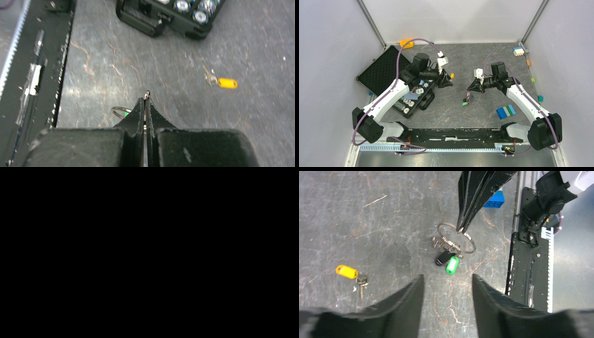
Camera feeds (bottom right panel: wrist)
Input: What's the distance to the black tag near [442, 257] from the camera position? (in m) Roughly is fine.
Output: 0.40
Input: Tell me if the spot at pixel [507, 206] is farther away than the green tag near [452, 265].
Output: Yes.
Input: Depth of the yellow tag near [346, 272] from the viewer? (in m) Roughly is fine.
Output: 0.36
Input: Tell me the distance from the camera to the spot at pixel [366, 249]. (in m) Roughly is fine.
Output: 0.39
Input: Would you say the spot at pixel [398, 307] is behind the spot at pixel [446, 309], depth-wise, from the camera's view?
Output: No.
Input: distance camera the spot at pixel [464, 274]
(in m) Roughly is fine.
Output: 0.41
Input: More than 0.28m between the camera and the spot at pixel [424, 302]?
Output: Yes.
